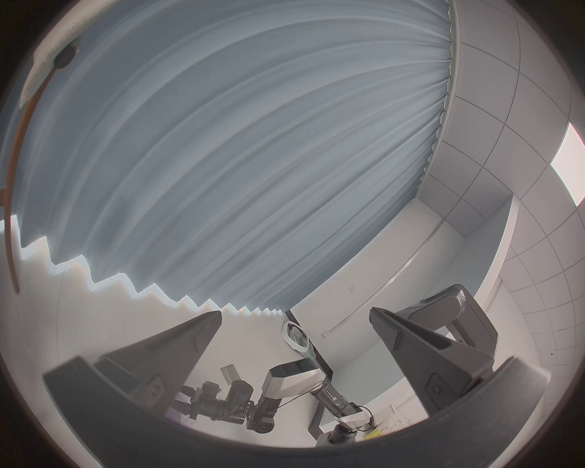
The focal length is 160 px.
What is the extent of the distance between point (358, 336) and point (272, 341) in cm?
113.7

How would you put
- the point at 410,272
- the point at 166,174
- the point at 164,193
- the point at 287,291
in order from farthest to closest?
1. the point at 410,272
2. the point at 287,291
3. the point at 164,193
4. the point at 166,174

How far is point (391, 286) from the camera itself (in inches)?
71.33

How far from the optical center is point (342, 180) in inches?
33.12

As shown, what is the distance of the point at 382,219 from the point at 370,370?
1.78m

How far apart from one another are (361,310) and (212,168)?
215.6 cm

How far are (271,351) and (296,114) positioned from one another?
162.9 centimetres

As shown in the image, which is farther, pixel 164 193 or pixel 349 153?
pixel 349 153

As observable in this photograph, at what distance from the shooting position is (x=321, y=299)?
79.28 inches

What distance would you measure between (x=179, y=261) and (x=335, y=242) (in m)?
1.16

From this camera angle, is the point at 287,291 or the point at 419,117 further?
the point at 287,291

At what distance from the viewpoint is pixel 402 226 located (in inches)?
79.77

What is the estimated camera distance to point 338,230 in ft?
4.06

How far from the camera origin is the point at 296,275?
1367mm

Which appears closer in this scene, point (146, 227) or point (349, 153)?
point (146, 227)

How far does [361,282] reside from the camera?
1.95 metres

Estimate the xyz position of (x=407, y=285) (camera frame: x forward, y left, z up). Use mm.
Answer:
(1750, -1533, -685)

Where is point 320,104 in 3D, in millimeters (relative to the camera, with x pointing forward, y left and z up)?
(490, -109, 491)

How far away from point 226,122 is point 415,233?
2547mm

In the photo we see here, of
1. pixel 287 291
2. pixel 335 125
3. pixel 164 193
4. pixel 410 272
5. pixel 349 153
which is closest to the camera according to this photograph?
pixel 164 193

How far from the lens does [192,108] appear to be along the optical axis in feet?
1.01

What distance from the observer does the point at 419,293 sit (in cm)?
166.1

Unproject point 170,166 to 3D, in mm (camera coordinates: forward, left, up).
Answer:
(345, 332, 185)
